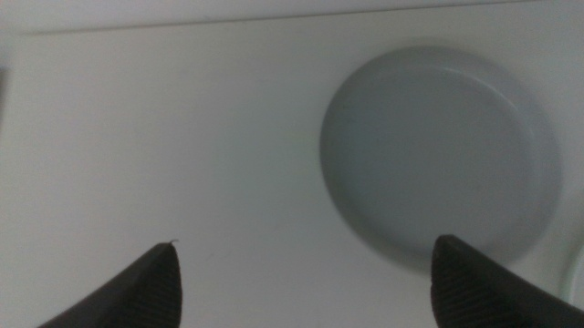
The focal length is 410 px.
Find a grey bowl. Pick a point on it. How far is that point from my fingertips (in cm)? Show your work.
Where the fingertips would meet: at (309, 265), depth ≈ 11.9 cm
Grey bowl: at (438, 155), depth ≈ 34.1 cm
Forward = object depth - fingertip depth = 34.1 - 11.9 = 22.2 cm
Right of the fingertips ≈ 11.3 cm
Down from the fingertips ≈ -3.7 cm
Distance = sqrt(forward^2 + right^2 + down^2) = sqrt(22.2^2 + 11.3^2 + (-3.7)^2) = 25.2 cm
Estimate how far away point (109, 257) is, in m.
0.31
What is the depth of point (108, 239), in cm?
31.6
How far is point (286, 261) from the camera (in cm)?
31.3
